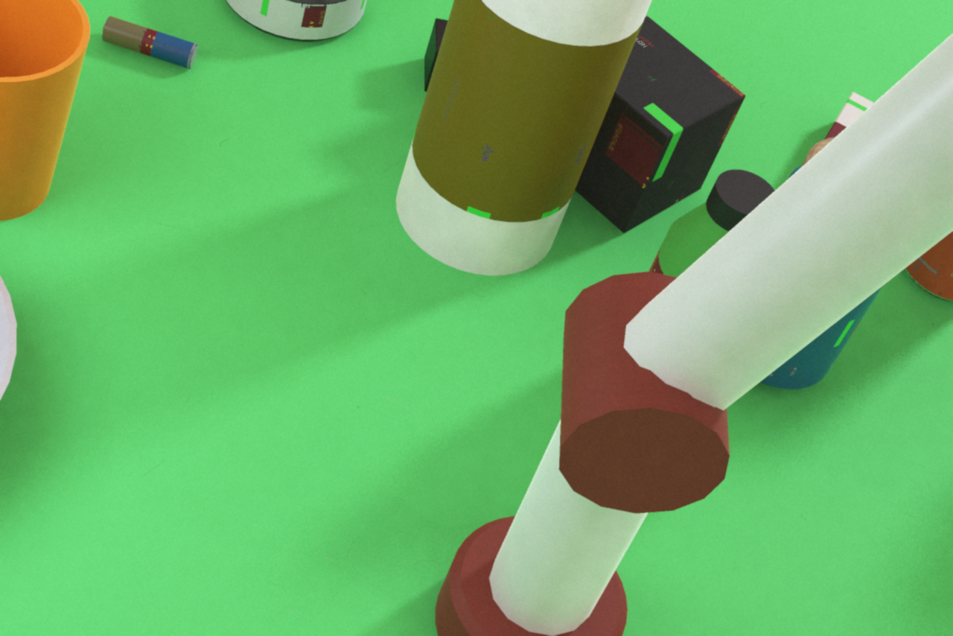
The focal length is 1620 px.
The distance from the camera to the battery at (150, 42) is 87.9 centimeters.
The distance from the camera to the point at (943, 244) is 89.4 centimeters.
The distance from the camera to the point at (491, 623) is 66.1 centimeters.
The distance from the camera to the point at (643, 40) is 88.8 centimeters.
